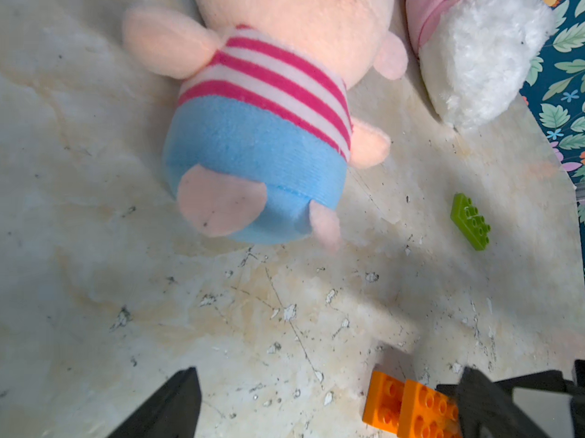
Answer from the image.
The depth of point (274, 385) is 17.9 centimetres.
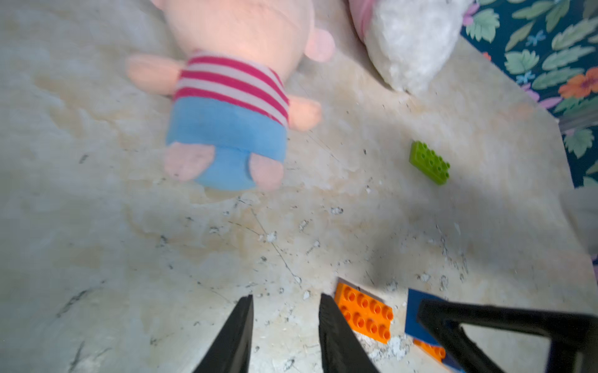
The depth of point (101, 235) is 14.3 centimetres.
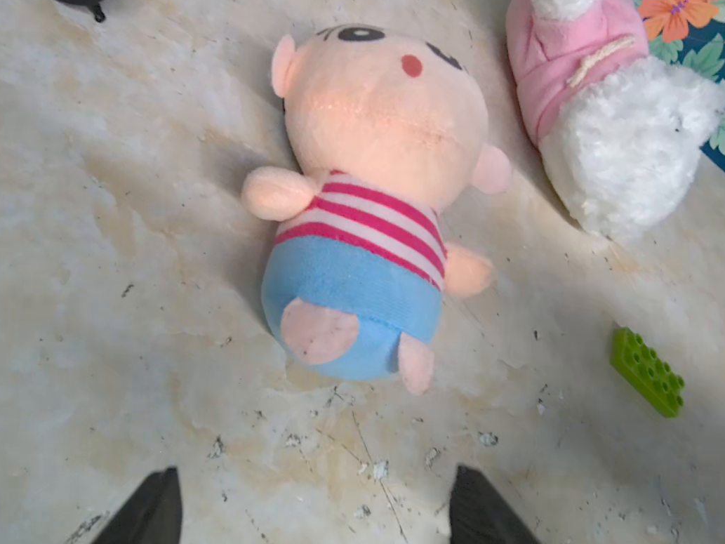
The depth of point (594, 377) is 36.0 centimetres.
